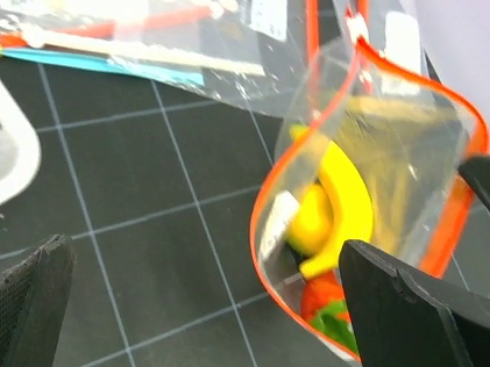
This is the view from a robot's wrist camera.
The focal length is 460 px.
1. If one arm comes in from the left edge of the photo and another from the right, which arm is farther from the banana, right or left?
Left.
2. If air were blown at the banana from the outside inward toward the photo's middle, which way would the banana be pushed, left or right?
Left.
